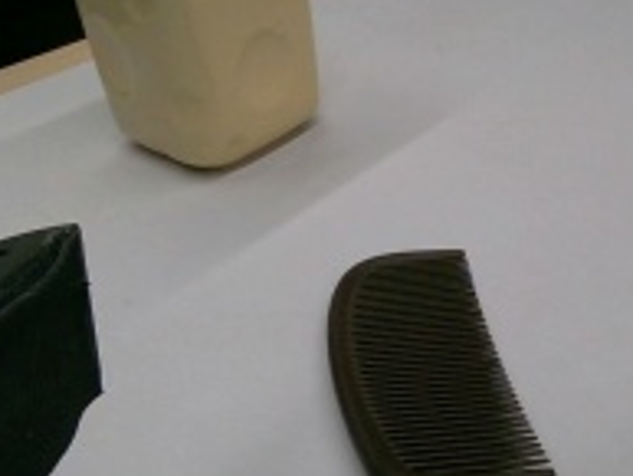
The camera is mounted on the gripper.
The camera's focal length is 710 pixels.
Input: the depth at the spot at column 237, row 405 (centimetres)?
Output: 21.1 cm, roughly.
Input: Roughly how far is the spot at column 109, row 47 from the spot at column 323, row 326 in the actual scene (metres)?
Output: Looks like 0.170 m.
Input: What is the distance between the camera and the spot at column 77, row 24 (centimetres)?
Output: I'd say 122.7 cm.
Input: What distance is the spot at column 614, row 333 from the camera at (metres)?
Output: The spot at column 614, row 333 sits about 0.217 m away.
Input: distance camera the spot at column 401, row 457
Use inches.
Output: Maybe 7.1 in.
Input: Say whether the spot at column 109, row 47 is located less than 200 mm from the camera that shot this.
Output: No.
